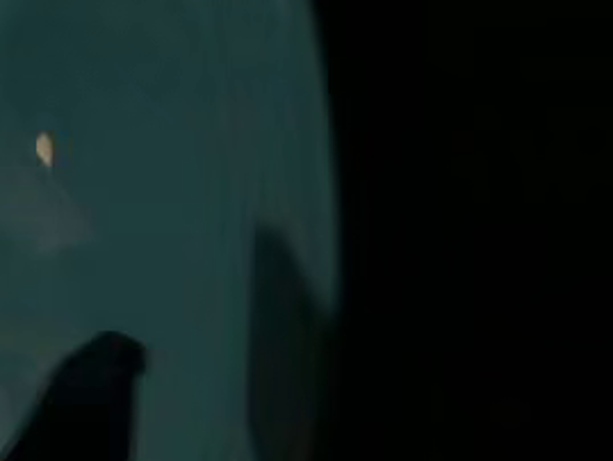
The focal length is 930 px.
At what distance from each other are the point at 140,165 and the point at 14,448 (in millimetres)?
81

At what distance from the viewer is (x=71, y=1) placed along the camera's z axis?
16.6 centimetres

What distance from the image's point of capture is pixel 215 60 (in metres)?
0.125

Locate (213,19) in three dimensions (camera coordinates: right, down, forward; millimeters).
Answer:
(-13, -29, 123)

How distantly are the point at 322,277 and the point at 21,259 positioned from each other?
121mm

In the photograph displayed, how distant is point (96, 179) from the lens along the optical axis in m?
0.165

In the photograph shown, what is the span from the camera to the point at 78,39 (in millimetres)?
167

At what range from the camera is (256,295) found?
0.102 meters

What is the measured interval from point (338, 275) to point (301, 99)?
0.018 meters

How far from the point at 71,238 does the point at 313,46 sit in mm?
98

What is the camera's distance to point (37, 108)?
18.3 centimetres

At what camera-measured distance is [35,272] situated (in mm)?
186

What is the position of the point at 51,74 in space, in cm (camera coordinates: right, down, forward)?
(-5.0, -3.1, 17.7)

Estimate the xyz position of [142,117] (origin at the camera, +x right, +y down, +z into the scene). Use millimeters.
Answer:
(-27, -19, 150)

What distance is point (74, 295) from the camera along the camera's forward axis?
17.1 cm

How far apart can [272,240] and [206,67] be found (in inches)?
1.60

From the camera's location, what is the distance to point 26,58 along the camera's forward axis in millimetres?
185

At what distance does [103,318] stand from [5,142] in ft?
0.190
